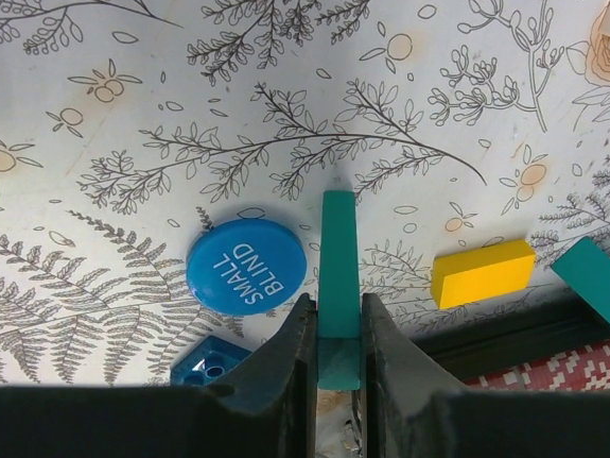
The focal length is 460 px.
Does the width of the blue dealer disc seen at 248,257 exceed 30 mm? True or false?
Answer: True.
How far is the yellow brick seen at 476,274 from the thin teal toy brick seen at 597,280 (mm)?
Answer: 79
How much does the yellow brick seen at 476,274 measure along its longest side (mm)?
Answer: 53
